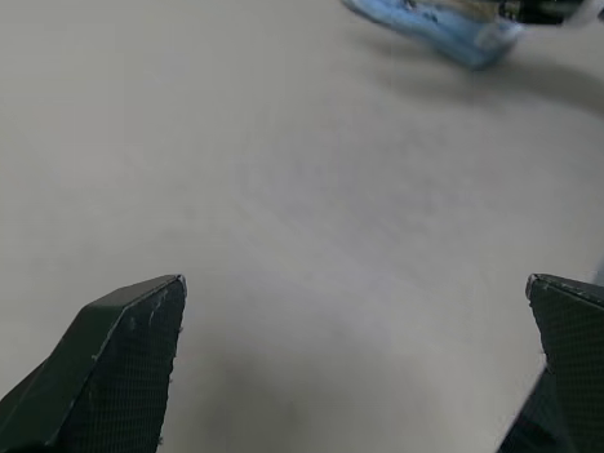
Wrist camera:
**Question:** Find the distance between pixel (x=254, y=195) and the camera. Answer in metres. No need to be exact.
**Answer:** 0.28

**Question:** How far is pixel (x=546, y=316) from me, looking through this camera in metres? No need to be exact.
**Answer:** 0.10

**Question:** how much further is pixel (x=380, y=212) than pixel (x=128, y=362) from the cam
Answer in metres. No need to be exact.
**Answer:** 0.21

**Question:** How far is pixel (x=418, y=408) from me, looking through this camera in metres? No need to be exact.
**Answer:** 0.20

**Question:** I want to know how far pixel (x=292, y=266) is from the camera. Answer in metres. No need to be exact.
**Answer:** 0.24

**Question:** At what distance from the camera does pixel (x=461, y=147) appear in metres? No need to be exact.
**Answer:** 0.34

